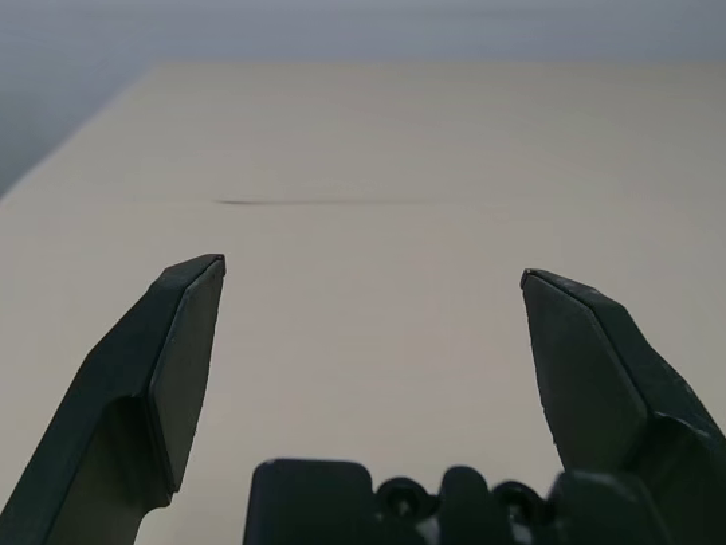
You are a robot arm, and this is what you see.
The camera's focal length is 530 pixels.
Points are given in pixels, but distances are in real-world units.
Straight-line distance, the point at [226, 234] to the point at [411, 396]: 20 cm.
From the camera's viewpoint, the closer of the point at [411, 396] and the point at [321, 113] is the point at [411, 396].
The distance from the camera to the point at [120, 105] minus the distance to the point at [493, 261] comes out to 35 cm.
A straight line from the point at [493, 261] to the point at [561, 181] would be 15 cm long.
The photo places the point at [561, 181] at a depth of 46 cm.
Of the point at [226, 234] and the point at [303, 414], the more distant from the viewpoint is the point at [226, 234].
